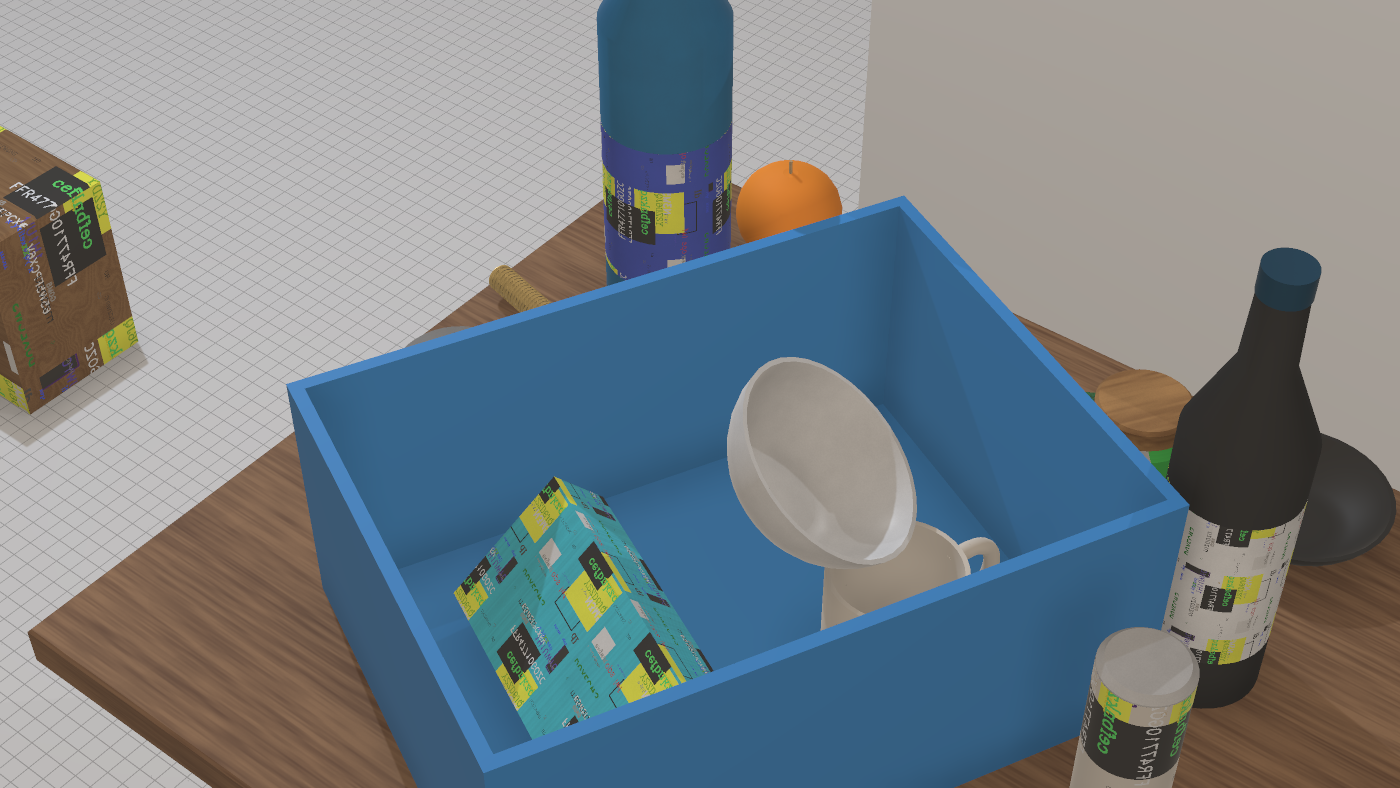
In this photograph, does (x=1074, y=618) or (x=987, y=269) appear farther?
(x=987, y=269)

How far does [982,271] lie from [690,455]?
63.9 centimetres

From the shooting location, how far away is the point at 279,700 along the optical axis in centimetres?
122.3

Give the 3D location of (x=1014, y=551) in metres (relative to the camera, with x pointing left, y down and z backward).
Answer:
(-0.194, 0.097, -1.292)

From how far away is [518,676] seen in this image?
118.3 cm

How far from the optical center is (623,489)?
1343 mm

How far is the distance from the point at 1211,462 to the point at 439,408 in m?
0.44

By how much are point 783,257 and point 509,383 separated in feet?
0.61

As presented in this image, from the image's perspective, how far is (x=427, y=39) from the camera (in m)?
3.34

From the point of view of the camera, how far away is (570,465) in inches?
51.44

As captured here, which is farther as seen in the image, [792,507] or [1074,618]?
[792,507]

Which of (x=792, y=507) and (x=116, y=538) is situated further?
(x=116, y=538)

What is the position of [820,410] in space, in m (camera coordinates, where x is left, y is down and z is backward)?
(-0.070, 0.010, -1.222)

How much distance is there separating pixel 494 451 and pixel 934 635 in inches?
12.86

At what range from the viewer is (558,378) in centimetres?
125.4

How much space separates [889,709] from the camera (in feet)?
3.60

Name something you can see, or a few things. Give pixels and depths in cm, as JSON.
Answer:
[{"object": "bottle", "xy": [1245, 484], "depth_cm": 109.5}, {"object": "box", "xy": [574, 614], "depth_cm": 117.0}]

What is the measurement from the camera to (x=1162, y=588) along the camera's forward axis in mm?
1144
